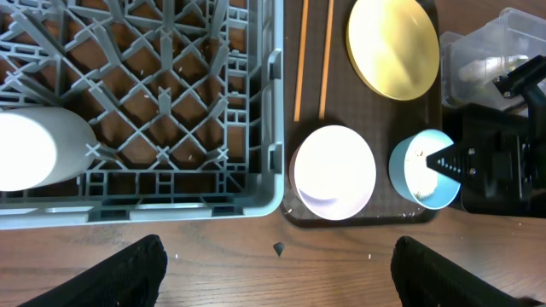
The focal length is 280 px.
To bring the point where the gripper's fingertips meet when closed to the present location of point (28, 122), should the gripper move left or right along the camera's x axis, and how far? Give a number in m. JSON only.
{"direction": "left", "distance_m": 0.177}

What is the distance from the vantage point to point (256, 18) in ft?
1.088

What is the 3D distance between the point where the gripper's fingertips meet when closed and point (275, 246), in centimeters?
28.7

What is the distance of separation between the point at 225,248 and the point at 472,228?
0.449 metres

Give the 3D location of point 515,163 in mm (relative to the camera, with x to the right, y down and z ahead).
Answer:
(229, 9, 260)

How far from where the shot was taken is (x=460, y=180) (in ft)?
1.008

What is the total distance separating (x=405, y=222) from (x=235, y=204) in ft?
0.996

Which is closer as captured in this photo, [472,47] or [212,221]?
[212,221]

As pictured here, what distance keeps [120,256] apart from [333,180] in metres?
0.341

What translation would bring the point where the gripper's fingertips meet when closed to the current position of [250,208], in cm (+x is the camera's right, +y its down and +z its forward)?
(-2.2, 1.7, 16.3)

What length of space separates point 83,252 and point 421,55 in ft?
1.823

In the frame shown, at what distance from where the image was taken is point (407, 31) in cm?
46.2

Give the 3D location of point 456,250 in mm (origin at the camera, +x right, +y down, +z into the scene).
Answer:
(320, 170, 483)

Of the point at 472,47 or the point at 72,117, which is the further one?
the point at 472,47

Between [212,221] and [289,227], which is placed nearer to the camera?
[212,221]

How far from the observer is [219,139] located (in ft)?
1.115

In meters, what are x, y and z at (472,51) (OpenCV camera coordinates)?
(0.351, -0.182, 0.488)

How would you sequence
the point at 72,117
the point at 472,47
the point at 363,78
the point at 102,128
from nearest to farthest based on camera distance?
1. the point at 72,117
2. the point at 102,128
3. the point at 363,78
4. the point at 472,47

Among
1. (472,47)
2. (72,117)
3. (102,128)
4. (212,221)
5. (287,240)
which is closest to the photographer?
(72,117)

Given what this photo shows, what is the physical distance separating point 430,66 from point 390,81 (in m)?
0.084

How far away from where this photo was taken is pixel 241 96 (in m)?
0.348

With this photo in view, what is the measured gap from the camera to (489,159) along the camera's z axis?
28.0 centimetres

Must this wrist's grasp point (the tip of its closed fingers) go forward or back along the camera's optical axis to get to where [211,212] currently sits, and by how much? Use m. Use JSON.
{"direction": "forward", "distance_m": 0.151}

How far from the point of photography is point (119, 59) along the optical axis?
0.292 metres

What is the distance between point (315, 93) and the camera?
15.75 inches

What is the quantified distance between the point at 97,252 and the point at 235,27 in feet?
1.018

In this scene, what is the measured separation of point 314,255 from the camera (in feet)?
1.270
